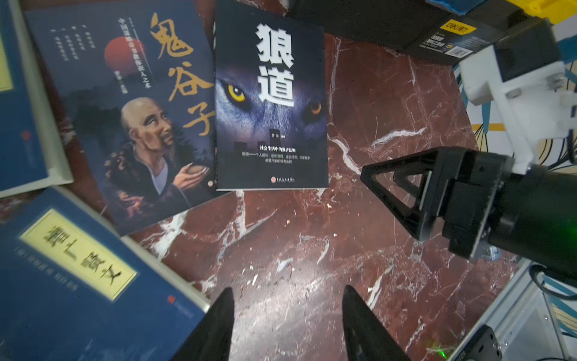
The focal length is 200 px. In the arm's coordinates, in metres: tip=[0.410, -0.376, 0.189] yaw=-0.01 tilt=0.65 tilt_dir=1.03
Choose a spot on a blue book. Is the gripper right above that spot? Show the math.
Blue book: pixel (93, 301)
Going straight down, the gripper lands at: (239, 235)
Error right in the picture ≈ -0.137 m
Error up in the picture ≈ -0.047 m
Picture right, in the arm's axes = (cos(yaw), sin(yaw)) = (cos(-0.01), sin(-0.01)) = (1.000, -0.010)
Picture up, in the arm's axes = (-sin(yaw), cos(yaw)) = (0.010, 1.000)
Move = error right × picture right + error up × picture up = -0.137 × (1.000, -0.010) + (-0.047) × (0.010, 1.000) = (-0.137, -0.046) m
Goal = tip + move = (0.410, -0.376) + (-0.137, -0.046) = (0.273, -0.422) m
Distance to move = √((-0.137)² + (-0.046)²) = 0.145 m
Lined up (within 0.02 m)? 0.145 ≥ 0.02, so no
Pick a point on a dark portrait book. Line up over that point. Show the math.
Dark portrait book: pixel (269, 49)
Going straight down, the gripper lands at: (239, 235)
Error right in the picture ≈ 0.029 m
Error up in the picture ≈ 0.216 m
Picture right, in the arm's axes = (cos(yaw), sin(yaw)) = (cos(-0.01), sin(-0.01)) = (1.000, -0.010)
Picture up, in the arm's axes = (-sin(yaw), cos(yaw)) = (0.010, 1.000)
Move = error right × picture right + error up × picture up = 0.029 × (1.000, -0.010) + 0.216 × (0.010, 1.000) = (0.031, 0.216) m
Goal = tip + move = (0.410, -0.376) + (0.031, 0.216) = (0.441, -0.160) m
Distance to move = √(0.031² + 0.216²) = 0.218 m
Lined up already (within 0.02 m)? 0.218 ≥ 0.02, so no
